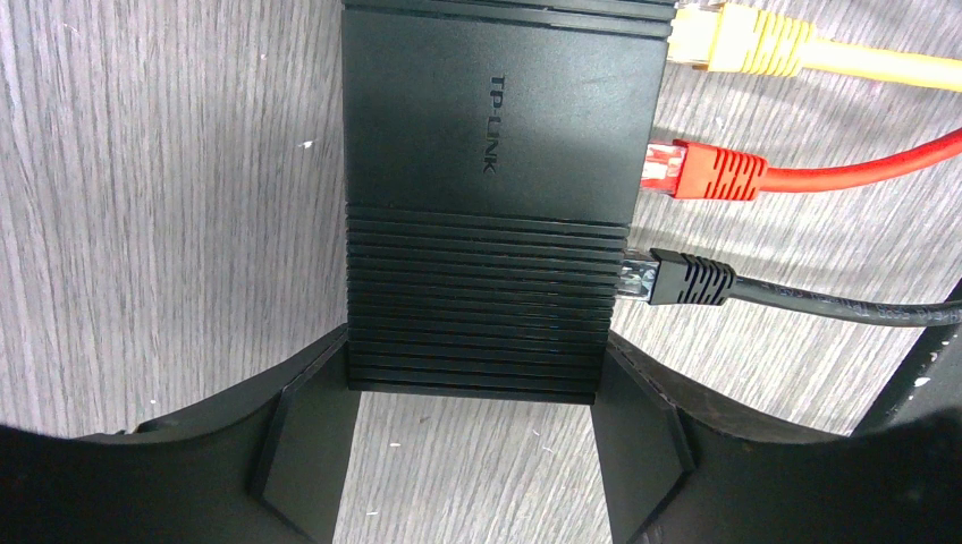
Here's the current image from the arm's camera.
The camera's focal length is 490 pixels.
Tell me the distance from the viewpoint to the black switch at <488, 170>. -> about 4.1 inches
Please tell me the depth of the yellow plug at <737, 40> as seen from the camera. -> about 4.1 inches
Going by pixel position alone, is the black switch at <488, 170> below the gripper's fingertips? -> no
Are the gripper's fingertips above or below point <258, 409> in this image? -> above
